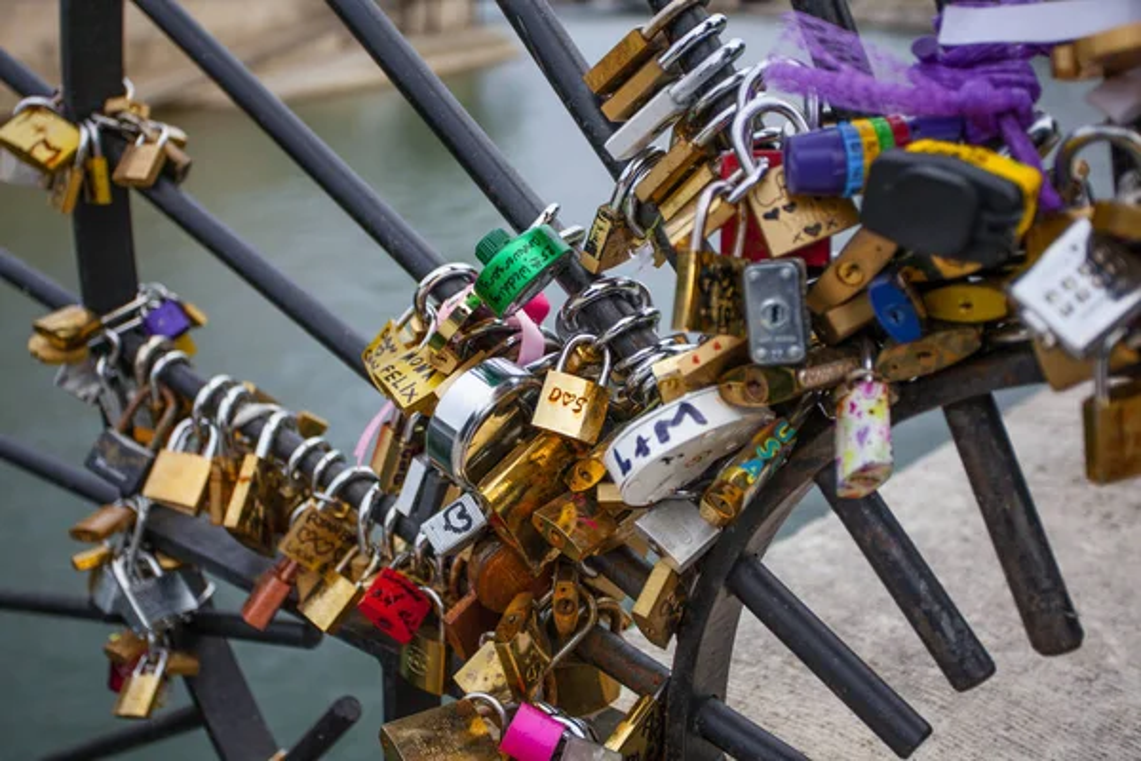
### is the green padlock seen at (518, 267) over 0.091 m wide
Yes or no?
No.

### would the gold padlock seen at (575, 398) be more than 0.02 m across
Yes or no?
Yes.

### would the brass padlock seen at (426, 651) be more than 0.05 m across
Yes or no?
No.

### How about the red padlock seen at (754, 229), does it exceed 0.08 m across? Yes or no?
No.

